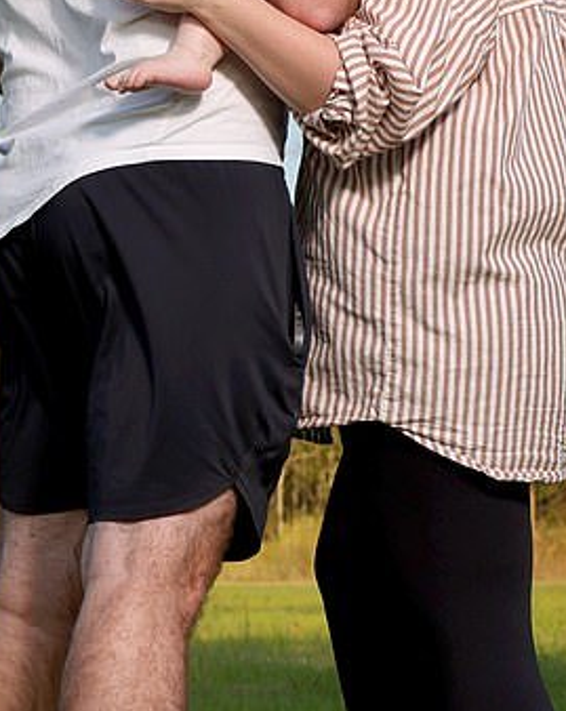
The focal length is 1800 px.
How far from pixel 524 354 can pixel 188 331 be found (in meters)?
0.55

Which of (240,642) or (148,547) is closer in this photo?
(148,547)

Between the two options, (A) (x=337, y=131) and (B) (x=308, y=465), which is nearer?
(A) (x=337, y=131)

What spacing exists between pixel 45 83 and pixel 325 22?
39 cm

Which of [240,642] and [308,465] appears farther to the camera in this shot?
[308,465]

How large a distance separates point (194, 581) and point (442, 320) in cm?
52

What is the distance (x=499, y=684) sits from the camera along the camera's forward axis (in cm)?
252

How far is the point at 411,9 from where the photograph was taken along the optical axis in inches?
98.0

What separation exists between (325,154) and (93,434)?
1.86ft

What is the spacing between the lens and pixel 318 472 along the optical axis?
19448mm

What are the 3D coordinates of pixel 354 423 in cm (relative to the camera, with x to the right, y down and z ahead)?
(10, 10, 260)

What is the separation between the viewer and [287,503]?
19844mm

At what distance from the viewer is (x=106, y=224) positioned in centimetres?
230

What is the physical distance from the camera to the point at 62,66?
95.1 inches

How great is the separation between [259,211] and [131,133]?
0.19 metres

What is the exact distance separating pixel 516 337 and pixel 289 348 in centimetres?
38

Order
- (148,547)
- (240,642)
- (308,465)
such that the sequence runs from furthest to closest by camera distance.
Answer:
1. (308,465)
2. (240,642)
3. (148,547)

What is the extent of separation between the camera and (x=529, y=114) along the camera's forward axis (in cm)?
263

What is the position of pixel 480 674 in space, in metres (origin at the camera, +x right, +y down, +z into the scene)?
(0.27, 0.44, 2.52)

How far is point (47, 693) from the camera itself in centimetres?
252

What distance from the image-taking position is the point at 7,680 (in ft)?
8.29

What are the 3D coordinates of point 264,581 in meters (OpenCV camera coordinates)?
(-0.18, 2.12, 17.15)

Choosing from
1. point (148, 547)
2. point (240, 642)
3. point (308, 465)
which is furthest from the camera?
point (308, 465)
